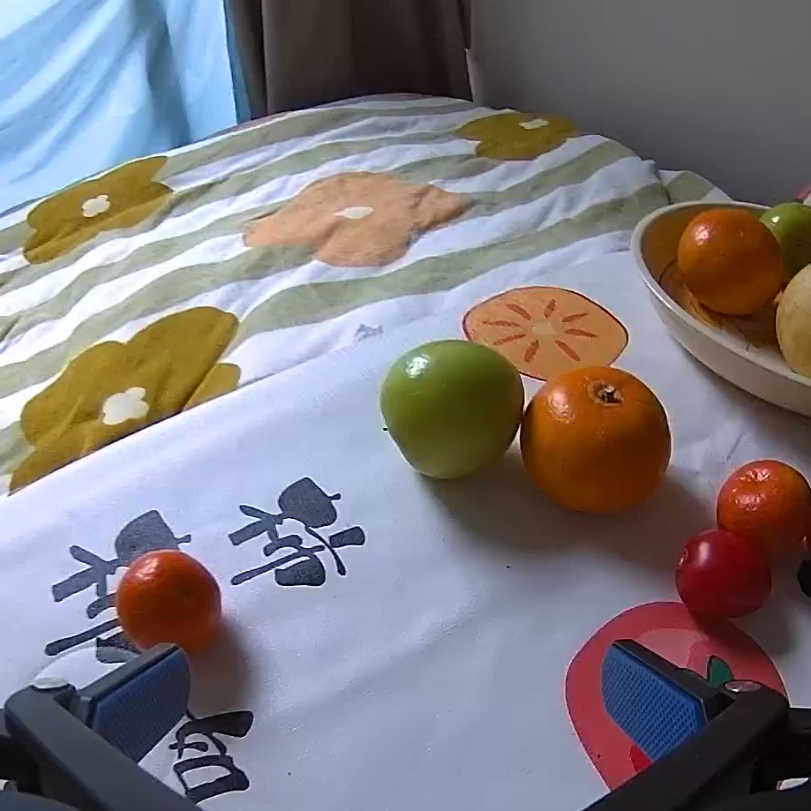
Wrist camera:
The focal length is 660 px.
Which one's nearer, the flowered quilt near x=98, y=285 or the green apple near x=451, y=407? green apple
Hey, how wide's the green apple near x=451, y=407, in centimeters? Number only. 5.5
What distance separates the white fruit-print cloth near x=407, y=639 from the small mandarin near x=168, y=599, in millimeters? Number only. 81
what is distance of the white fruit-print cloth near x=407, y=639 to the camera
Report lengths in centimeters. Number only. 22.1
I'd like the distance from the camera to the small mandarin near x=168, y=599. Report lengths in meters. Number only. 0.207
